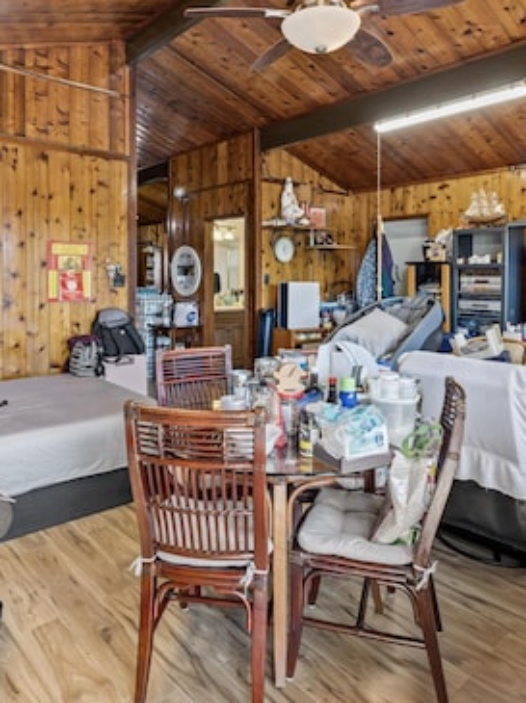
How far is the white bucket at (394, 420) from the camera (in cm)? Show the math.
Endpoints: (394, 399), (394, 447)
Real size ~ 17.8 cm
Size in pixels = 447 - 399 = 48 px
Focal length ~ 540 px
Distance = focal length * real size / size in pixels = 540 * 17.8 / 48 = 200.2 cm
